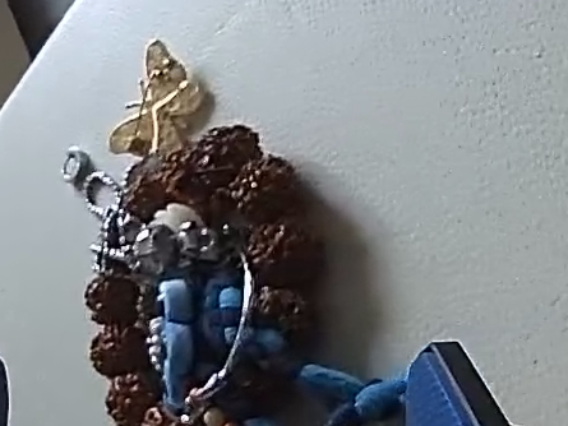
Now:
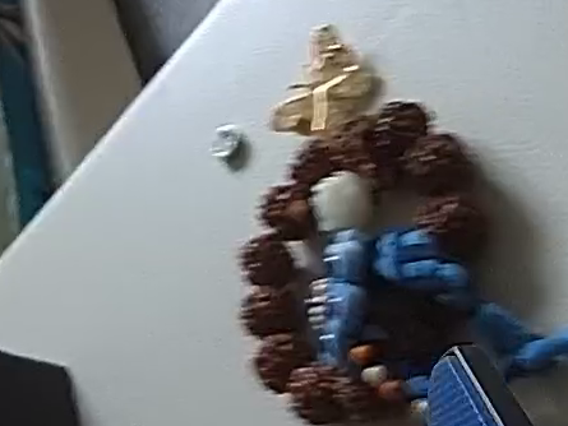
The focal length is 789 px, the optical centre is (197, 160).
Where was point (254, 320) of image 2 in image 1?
[101, 361]
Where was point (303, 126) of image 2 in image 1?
[140, 148]
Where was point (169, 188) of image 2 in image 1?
[26, 210]
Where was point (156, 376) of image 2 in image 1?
[26, 404]
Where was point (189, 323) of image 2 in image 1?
[51, 350]
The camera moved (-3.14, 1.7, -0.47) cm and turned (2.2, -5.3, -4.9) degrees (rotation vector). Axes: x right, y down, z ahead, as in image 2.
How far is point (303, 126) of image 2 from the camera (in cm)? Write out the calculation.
In image 1: (140, 148)
Lens distortion: small
Without the rotation = (140, 148) rotated by (-2.2, 5.3, 4.9) degrees = (213, 177)
Shift in x = 213 - 303 = -90 px
Pixels from centre = 213 - 197 = 16 px
Depth = (focal length · move right - pixels from centre · move ahead) / shift = (789 · (-3.14) - 16 · (-0.47)) / (-90) = (-2477.46 - (-7.52)) / (-90) = -2469.94 / (-90) = 27.4 cm
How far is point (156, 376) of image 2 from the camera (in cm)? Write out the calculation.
In image 1: (26, 404)
Lens distortion: too large to triangulate
Depth by eye ≈ 29.2 cm
